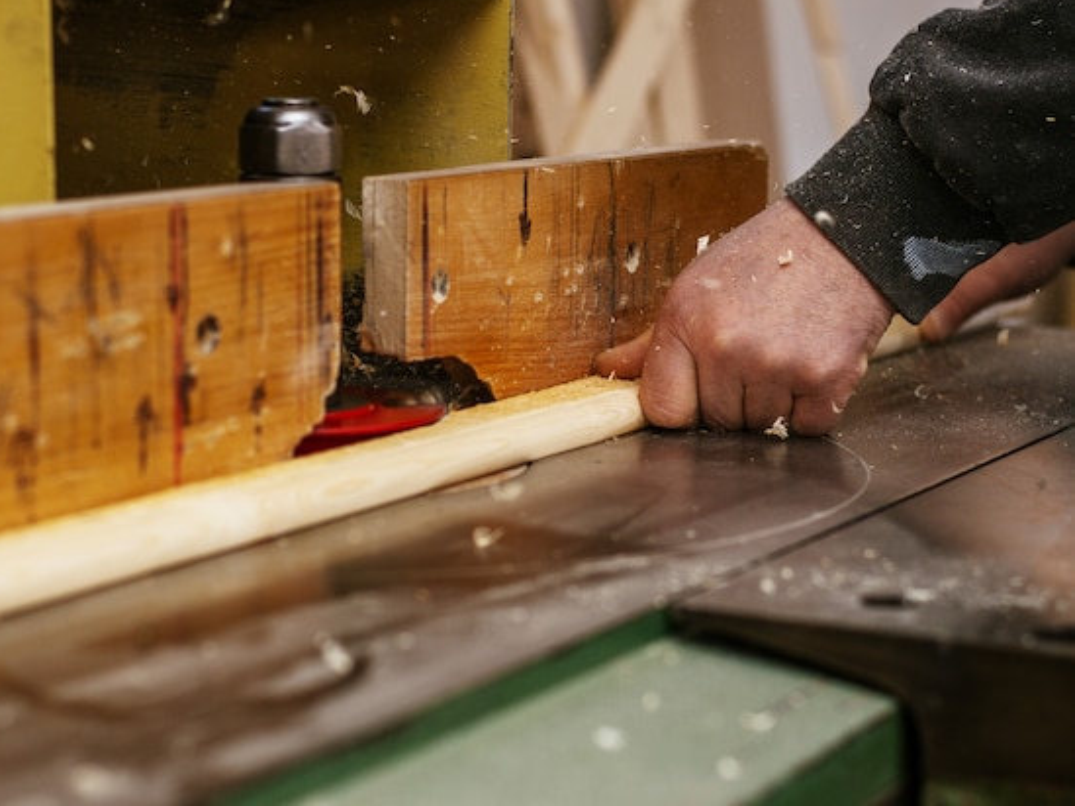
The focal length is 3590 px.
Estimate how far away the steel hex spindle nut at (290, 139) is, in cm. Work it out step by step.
Opposite edges: (238, 139), (341, 139)
Real span ≈ 4.8 cm
Span in pixels = 341 - 238 = 103 px
Distance = focal length × real span / span in pixels = 3590 × 4.8 / 103 = 167.3 cm
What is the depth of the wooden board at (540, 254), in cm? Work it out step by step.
Opposite edges: (361, 239), (766, 204)
Real span ≈ 20.6 cm
Span in pixels = √((766 - 361)² + (239 - 204)²) = 407 px
Distance = focal length × real span / span in pixels = 3590 × 20.6 / 407 = 181.7 cm
